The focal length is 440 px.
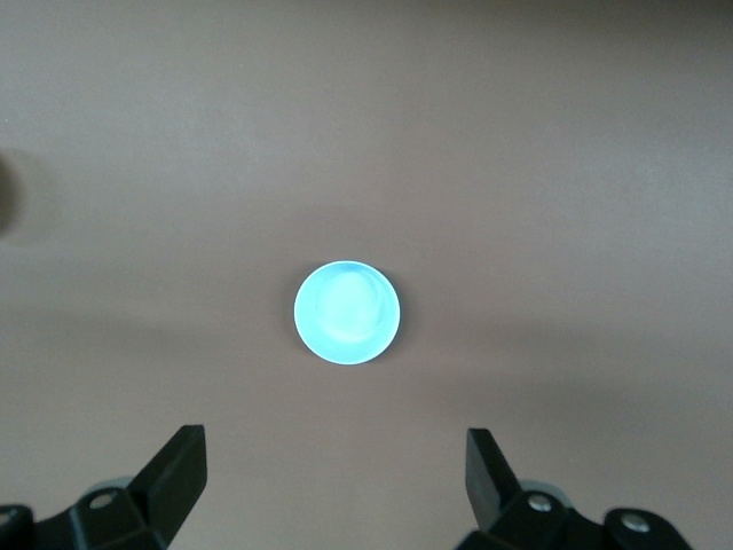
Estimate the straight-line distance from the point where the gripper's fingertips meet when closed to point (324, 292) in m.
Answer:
0.38

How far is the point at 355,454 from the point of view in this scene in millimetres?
569

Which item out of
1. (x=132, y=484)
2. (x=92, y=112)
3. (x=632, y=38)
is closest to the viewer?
(x=132, y=484)

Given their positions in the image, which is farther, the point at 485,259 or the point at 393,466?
the point at 393,466

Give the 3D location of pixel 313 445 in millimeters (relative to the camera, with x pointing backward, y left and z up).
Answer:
(-570, 72, -217)

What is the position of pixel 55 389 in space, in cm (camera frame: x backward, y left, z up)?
(-57.5, 41.1, -14.7)

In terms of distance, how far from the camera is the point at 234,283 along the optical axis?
0.55 m

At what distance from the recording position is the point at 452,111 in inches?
20.22

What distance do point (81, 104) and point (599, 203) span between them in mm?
631

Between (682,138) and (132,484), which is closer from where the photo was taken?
(132,484)

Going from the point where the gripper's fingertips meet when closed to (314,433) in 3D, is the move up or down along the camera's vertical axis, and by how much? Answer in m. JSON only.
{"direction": "down", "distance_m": 0.142}

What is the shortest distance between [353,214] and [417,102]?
150 mm

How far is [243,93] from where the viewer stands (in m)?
0.52

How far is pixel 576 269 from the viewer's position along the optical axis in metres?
0.53

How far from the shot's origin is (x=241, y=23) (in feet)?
1.68

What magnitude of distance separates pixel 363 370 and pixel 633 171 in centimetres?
40.0

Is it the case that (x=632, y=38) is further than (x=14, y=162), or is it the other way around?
(x=14, y=162)

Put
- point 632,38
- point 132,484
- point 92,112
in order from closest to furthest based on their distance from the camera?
1. point 132,484
2. point 632,38
3. point 92,112

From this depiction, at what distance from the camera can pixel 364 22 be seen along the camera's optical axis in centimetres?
50.6

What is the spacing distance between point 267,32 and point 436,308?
0.38 metres

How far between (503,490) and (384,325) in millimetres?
416

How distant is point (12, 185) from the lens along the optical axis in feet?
1.79

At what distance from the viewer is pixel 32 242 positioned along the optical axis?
0.55 metres

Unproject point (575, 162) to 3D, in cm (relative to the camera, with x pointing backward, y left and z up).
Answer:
(-51.5, -24.1, 13.4)

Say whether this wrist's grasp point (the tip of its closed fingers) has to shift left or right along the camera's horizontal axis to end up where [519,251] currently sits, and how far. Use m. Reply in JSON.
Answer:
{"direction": "right", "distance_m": 0.190}

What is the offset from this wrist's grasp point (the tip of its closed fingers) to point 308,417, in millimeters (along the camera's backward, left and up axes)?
(-403, 67, -120)

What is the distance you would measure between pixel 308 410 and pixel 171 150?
363mm
